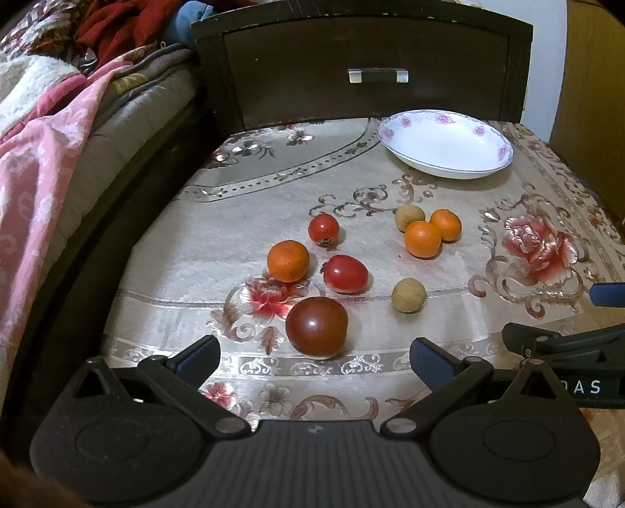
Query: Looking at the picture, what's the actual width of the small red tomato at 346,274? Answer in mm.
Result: Roughly 34 millimetres.
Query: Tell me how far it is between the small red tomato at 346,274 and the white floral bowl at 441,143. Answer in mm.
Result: About 269 millimetres apart.
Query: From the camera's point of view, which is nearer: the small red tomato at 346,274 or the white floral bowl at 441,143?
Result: The small red tomato is in front.
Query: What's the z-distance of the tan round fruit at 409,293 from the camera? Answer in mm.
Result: 200 millimetres or so.
